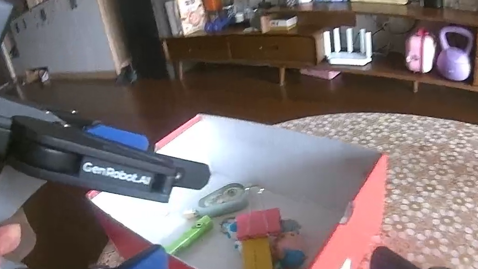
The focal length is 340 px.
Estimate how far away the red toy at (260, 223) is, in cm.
38.6
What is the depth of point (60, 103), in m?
2.66
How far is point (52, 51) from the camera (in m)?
3.15
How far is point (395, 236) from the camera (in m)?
0.39
